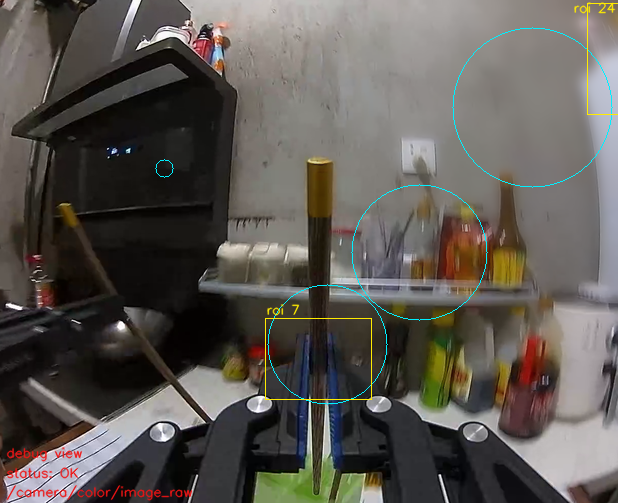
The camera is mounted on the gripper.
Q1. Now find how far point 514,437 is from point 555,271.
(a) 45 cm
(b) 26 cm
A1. (a)

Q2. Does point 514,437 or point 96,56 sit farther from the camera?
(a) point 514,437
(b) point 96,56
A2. (b)

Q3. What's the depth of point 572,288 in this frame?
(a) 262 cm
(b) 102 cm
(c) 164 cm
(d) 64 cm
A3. (d)

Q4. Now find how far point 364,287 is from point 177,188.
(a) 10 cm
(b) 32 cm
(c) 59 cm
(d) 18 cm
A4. (c)

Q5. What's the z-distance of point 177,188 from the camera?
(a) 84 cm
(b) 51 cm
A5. (a)

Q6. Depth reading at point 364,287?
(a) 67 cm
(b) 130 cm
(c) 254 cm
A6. (a)

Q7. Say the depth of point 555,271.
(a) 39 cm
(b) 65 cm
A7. (b)

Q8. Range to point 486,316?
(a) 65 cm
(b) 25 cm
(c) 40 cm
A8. (a)

